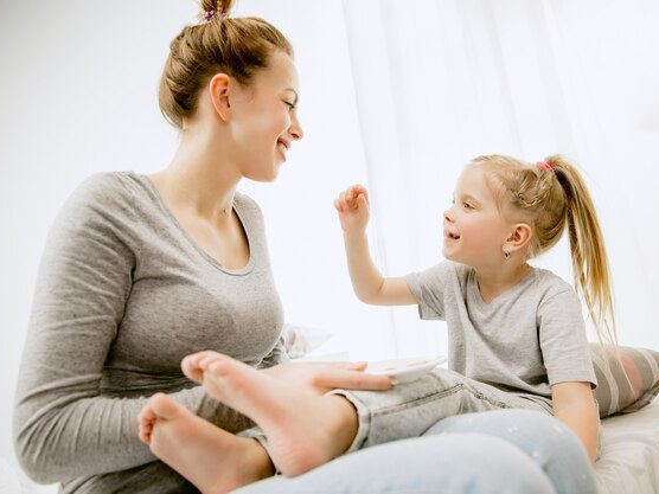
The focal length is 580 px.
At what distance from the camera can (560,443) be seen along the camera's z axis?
70cm

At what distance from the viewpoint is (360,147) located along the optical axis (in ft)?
8.00

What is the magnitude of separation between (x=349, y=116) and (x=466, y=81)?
0.55 m

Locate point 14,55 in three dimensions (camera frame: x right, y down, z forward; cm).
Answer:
(-121, -74, 226)

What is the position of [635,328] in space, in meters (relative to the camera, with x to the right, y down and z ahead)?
(0.94, 0.25, 1.76)

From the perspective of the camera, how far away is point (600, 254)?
49.9 inches

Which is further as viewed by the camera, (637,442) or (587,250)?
(587,250)

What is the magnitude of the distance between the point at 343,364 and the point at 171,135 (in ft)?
5.71

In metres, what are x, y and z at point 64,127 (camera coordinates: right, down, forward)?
(-1.02, -0.46, 2.26)

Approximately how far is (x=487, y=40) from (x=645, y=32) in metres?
0.50

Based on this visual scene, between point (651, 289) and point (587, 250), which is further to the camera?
point (651, 289)

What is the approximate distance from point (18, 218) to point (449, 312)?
1.73 meters

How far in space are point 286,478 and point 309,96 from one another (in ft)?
6.45

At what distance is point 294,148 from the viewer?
2.42 meters

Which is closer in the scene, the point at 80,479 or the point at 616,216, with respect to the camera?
the point at 80,479

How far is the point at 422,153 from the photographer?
7.24 feet

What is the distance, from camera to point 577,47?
1851 mm

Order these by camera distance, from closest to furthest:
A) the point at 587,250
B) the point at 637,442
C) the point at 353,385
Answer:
the point at 353,385, the point at 637,442, the point at 587,250

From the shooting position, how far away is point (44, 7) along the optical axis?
2291mm

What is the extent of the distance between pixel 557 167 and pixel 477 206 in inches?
8.6

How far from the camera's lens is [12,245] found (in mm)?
2211

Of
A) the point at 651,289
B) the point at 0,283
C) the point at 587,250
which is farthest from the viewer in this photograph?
the point at 0,283

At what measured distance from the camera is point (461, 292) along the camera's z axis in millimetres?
1326
